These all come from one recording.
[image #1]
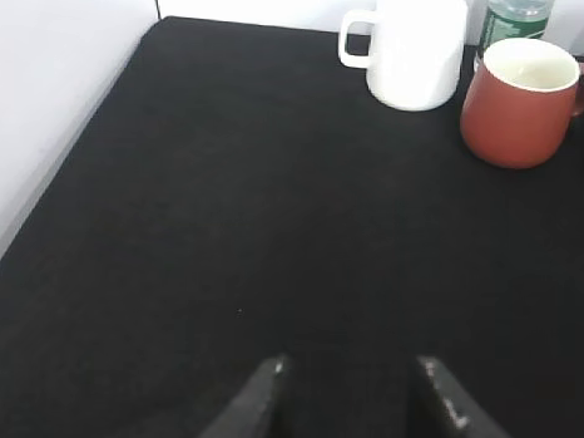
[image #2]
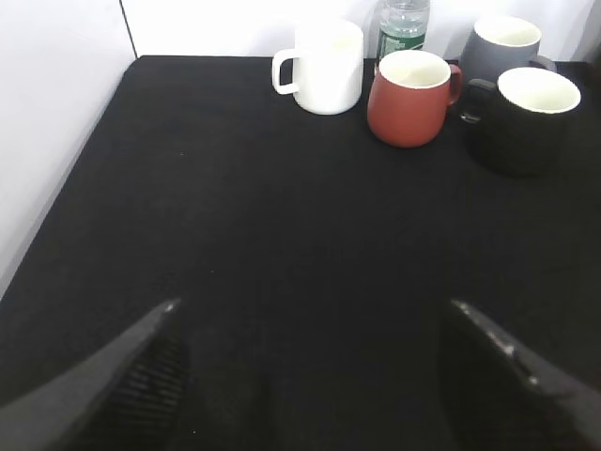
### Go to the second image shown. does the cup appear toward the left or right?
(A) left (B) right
(B) right

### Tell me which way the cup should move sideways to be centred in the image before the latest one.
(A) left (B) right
(A) left

